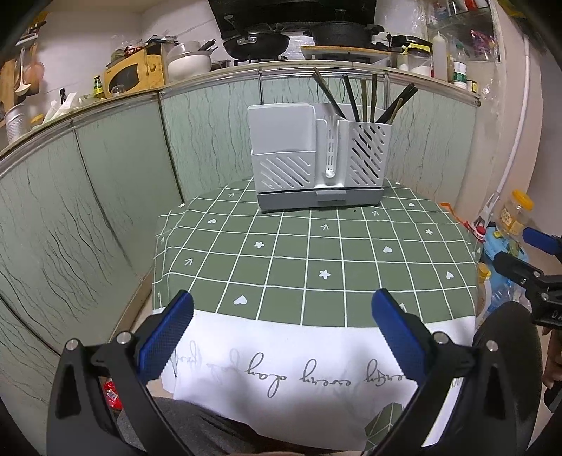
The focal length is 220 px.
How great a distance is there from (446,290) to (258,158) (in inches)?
13.56

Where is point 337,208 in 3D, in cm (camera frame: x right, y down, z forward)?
(10.3, -4.7, 38.8)

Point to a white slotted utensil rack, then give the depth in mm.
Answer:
(318, 161), 342 mm

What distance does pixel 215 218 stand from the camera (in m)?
0.381

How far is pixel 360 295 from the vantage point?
239 millimetres

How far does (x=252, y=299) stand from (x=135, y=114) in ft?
2.650

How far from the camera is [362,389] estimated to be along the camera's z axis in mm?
151

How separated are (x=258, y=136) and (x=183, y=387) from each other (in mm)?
360

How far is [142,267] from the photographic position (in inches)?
28.66

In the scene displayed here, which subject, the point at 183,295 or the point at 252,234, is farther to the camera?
the point at 252,234

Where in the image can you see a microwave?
[135, 72]

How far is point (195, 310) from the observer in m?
0.231

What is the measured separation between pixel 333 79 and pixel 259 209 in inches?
22.14

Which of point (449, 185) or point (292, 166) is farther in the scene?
point (449, 185)

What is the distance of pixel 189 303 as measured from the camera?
10.2 centimetres

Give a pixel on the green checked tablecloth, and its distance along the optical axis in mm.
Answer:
(316, 252), 299 mm

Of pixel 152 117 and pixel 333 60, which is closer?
pixel 152 117

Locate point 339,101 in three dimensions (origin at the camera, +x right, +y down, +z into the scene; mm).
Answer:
(205, -460, 635)

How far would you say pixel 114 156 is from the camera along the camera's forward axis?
532 millimetres

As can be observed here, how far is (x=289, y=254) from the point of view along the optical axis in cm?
29.9
